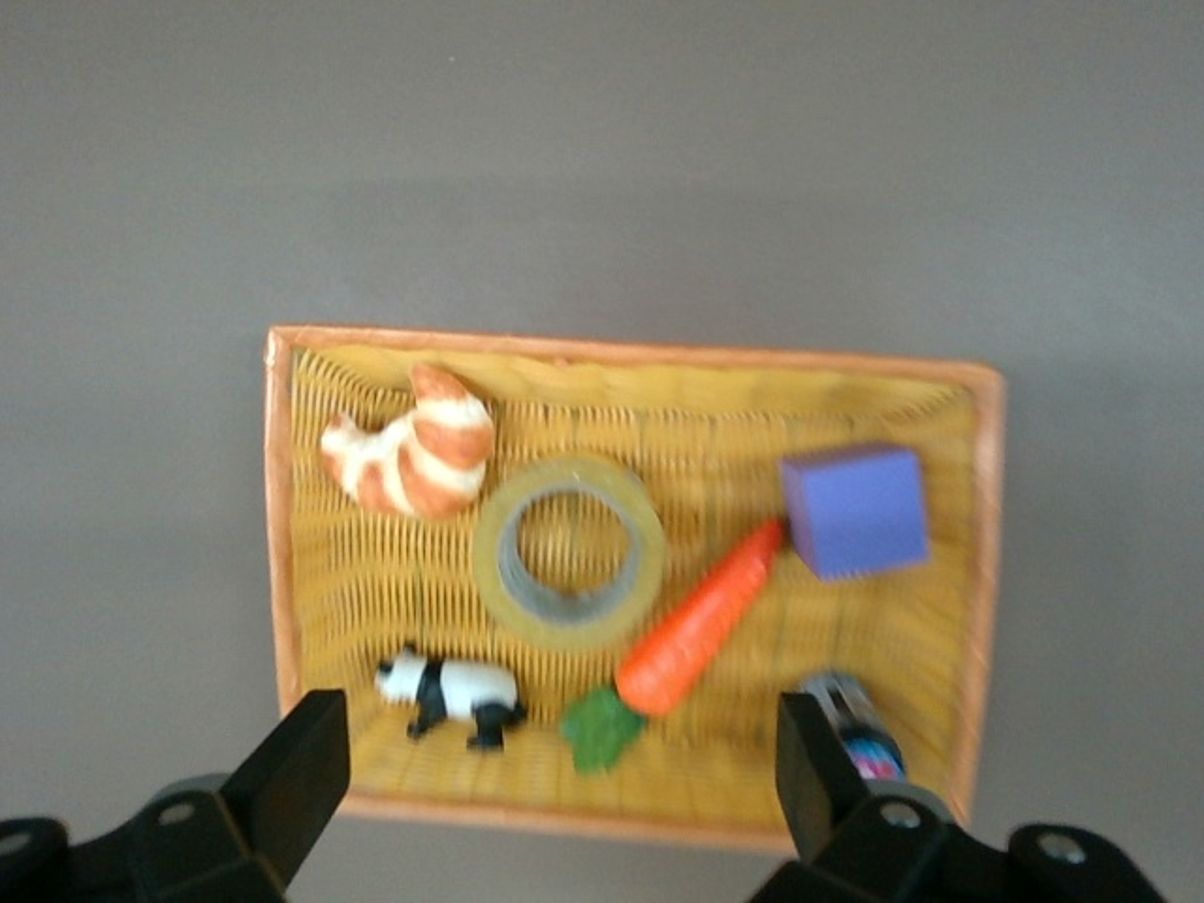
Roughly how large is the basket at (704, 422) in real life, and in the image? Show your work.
True size ≈ 40.1 cm
Endpoints: (270, 573), (992, 612)
Size in the image = √((992 - 270)² + (612 - 573)²) = 723 px
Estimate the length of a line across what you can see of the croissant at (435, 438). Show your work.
True size ≈ 9.7 cm
Endpoints: (347, 494), (484, 408)
Size in the image = √((484 - 347)² + (494 - 408)²) = 162 px
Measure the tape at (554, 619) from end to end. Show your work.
True size ≈ 11.0 cm
Endpoints: (473, 553), (665, 553)
Size in the image = 665 - 473 = 192 px
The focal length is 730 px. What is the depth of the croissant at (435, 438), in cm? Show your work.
Depth = focal length × true size / size in the image = 730 × 9.7 / 162 = 43.7 cm
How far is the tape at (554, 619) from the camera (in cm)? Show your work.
Depth = focal length × true size / size in the image = 730 × 11.0 / 192 = 41.8 cm
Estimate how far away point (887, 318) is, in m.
0.440
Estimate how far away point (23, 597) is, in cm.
48.9
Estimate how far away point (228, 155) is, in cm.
44.7
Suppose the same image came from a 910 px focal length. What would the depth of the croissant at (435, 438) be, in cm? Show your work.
Depth = focal length × true size / size in the image = 910 × 9.7 / 162 = 54.5 cm
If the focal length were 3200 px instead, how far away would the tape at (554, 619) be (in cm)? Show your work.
Depth = focal length × true size / size in the image = 3200 × 11.0 / 192 = 183.3 cm
